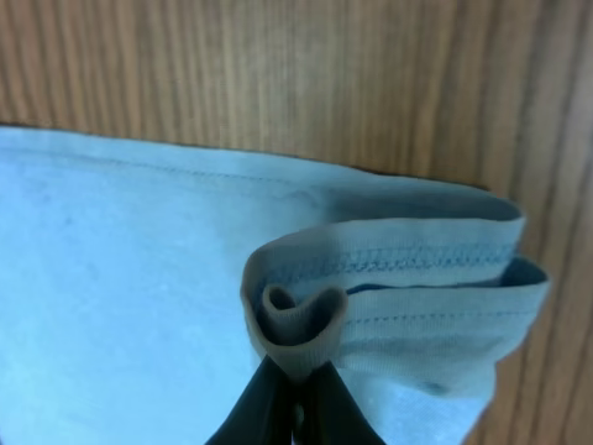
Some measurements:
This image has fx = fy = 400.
| excess range of the spot at x=463, y=132 relative to the spot at x=307, y=360 (cm) | 4.0 |
